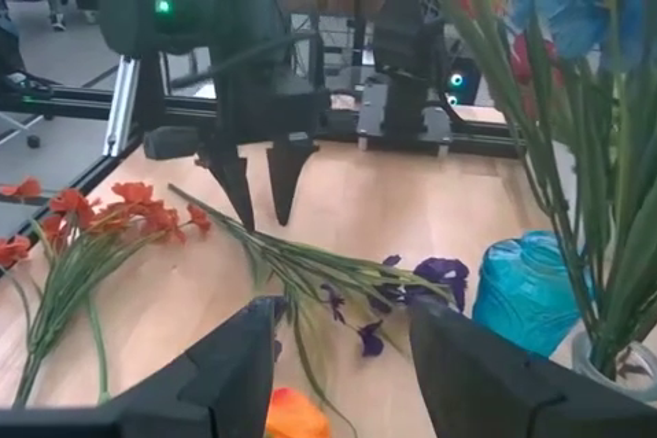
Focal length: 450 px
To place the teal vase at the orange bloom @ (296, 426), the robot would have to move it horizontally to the left in the image.
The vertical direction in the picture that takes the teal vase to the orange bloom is down.
